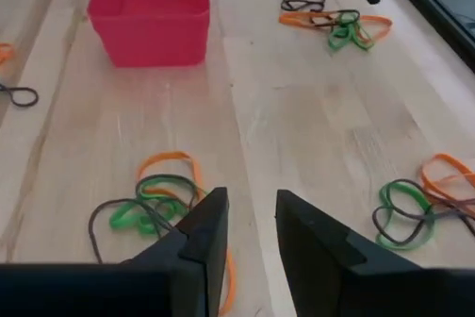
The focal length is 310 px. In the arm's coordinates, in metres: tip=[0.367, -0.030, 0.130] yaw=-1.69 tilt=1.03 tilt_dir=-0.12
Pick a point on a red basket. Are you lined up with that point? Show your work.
Red basket: pixel (160, 25)
Where the gripper would land if lowered straight down: (243, 296)
Gap right in the picture ≈ -0.079 m
Gap up in the picture ≈ 0.241 m
Picture right, in the arm's axes = (cos(yaw), sin(yaw)) = (cos(-1.69), sin(-1.69)) = (-0.119, -0.993)
Picture up, in the arm's axes = (-sin(yaw), cos(yaw)) = (0.993, -0.119)
Move = gap right * picture right + gap up * picture up = -0.079 * (-0.119, -0.993) + 0.241 * (0.993, -0.119) = (0.249, 0.050) m
New position = tip + move = (0.367, -0.030) + (0.249, 0.050) = (0.616, 0.020) m
Length of the move = sqrt(0.249^2 + 0.050^2) = 0.254 m
Lined up (within 0.02 m)? 0.254 >= 0.02, so no
